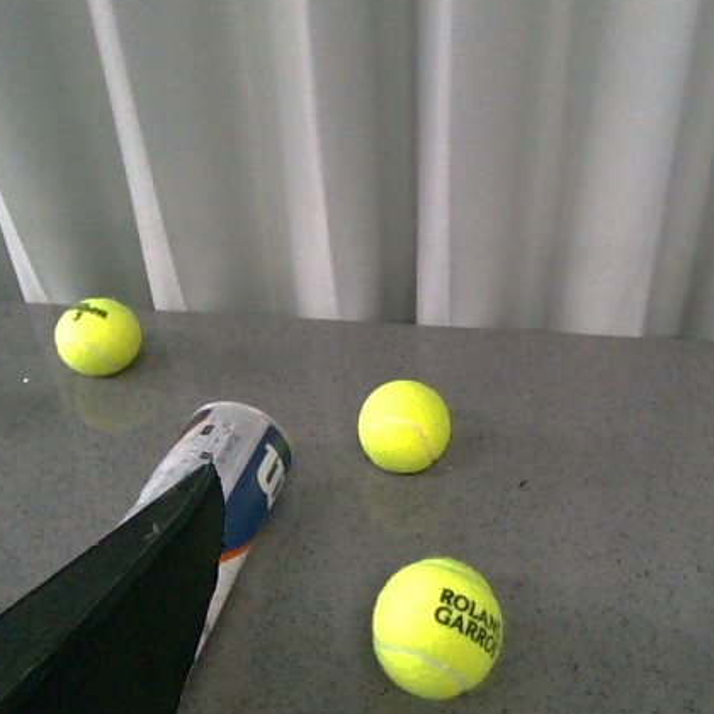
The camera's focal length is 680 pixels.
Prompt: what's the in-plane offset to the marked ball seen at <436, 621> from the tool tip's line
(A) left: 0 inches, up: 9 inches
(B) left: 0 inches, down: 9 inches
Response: B

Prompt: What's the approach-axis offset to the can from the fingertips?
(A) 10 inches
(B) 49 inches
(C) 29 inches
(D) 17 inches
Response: A

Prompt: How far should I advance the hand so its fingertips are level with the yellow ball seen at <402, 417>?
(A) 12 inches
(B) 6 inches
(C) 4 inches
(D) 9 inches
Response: A

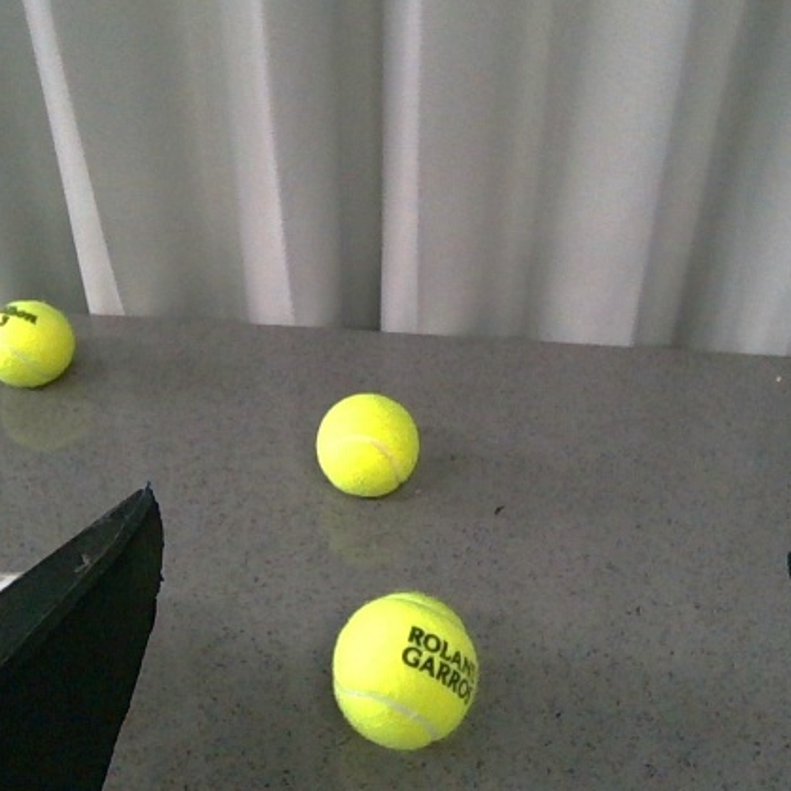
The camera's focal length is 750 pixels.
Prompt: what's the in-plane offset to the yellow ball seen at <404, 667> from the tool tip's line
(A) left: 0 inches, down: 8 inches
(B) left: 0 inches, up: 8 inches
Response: A

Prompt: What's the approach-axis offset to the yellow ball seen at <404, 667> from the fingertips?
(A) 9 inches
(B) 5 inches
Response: B

